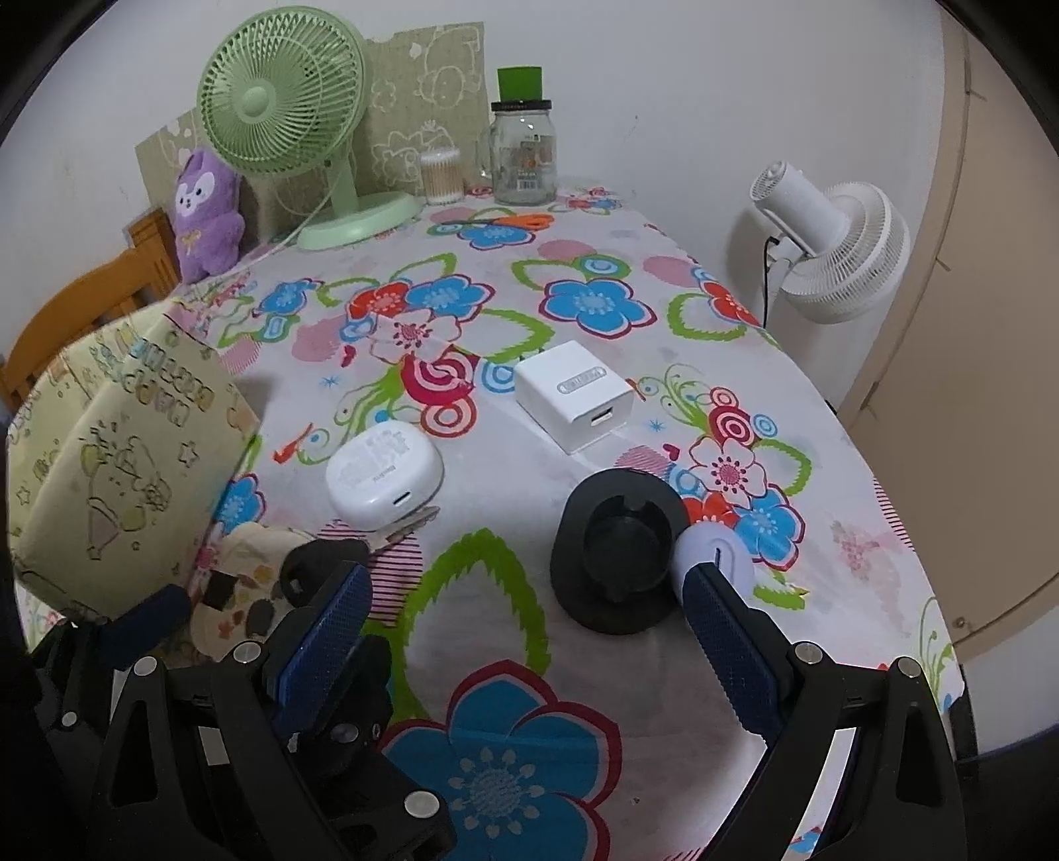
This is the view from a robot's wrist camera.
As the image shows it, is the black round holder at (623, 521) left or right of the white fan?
left

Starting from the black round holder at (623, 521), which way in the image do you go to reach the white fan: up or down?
up

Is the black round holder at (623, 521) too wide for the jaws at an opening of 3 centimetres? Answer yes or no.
Yes

